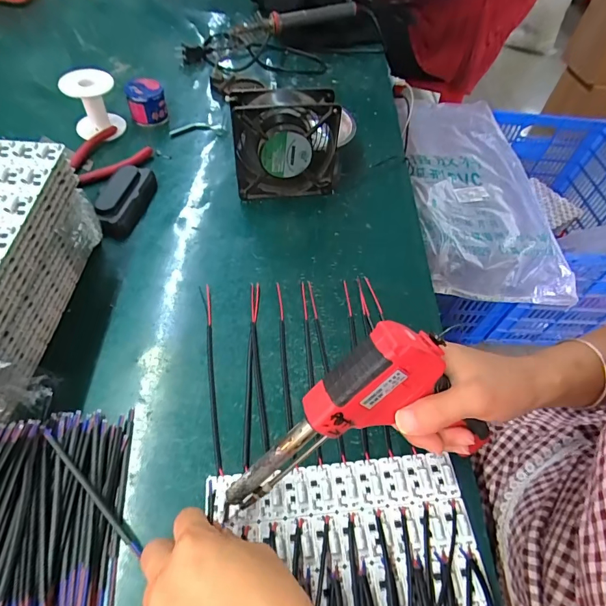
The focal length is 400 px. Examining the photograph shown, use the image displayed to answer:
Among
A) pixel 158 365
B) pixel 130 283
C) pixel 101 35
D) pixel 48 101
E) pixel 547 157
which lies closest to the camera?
pixel 158 365

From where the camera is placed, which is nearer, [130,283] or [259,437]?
[259,437]

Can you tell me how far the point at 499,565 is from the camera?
0.362 m

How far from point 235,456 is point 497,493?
0.290 meters

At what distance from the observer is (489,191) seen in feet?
3.425

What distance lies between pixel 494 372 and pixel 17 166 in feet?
1.353

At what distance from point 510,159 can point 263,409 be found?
1149 mm

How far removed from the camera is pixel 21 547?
25.9cm

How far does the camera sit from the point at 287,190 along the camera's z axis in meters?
0.513

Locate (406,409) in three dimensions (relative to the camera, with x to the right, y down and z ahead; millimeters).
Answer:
(67, 69, 258)

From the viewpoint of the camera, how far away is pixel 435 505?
1.013 feet

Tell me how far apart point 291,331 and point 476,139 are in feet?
3.650

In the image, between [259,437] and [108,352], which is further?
[108,352]

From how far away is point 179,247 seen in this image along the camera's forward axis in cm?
45.2

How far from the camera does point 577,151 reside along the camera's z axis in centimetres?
147.8

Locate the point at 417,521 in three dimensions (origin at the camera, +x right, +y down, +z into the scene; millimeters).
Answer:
(87, 166, 302)

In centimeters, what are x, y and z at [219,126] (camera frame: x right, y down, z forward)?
(-12.6, -26.5, 59.8)

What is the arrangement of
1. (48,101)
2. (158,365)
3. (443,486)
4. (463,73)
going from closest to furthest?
(443,486) < (158,365) < (48,101) < (463,73)

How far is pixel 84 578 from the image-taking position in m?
0.265

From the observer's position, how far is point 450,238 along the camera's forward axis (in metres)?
0.903

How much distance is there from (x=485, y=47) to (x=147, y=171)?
1361 millimetres

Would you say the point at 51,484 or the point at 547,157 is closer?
the point at 51,484

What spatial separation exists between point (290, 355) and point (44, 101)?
547mm
